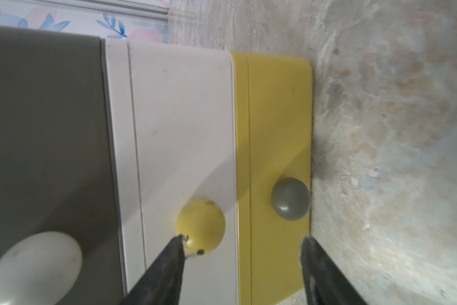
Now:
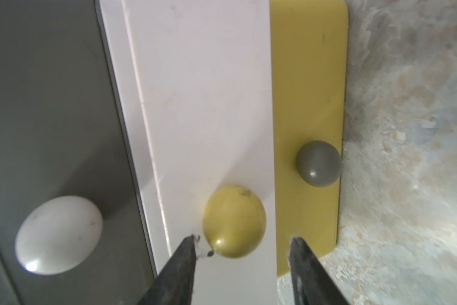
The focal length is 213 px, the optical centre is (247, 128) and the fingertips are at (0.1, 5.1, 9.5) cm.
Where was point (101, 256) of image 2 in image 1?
[80, 298]
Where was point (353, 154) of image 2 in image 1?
[318, 195]
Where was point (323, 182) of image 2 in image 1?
[294, 215]
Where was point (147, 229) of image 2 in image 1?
[124, 266]
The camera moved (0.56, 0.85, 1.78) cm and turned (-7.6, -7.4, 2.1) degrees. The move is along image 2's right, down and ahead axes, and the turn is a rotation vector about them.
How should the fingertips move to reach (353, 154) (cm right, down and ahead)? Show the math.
Match in image 1: (318, 195)
Lens distortion: small, but non-square pixels can throw off triangulation
Depth by eye ~ 15.9 cm
Right of the camera = (x - centre x) * depth / focal length = (353 - 247) * 15.9 / 213 = 7.9 cm
Down from the camera = (y - centre y) * depth / focal length = (154 - 128) * 15.9 / 213 = 1.9 cm
Offset = (right, down, depth) - fingertips = (7.9, 1.9, 15.9) - (0.1, 5.1, 9.5) = (7.8, -3.2, 6.4) cm
Between the fingers? no
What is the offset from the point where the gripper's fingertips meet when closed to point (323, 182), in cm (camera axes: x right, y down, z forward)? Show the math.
Match in image 1: (294, 215)
Lens distortion: small
Without the rotation = (294, 215) rotated by (7.6, 7.4, -2.1) degrees = (324, 184)
Shift in y = 184 - 182 = 2 px, too small to triangulate
Depth by eye ~ 13.3 cm
Right of the camera ~ 4.8 cm
Down from the camera ~ 3.1 cm
Offset = (right, down, depth) - fingertips = (4.8, 3.1, 13.3) - (0.1, 5.1, 9.5) = (4.7, -2.0, 3.8) cm
Between the fingers? no
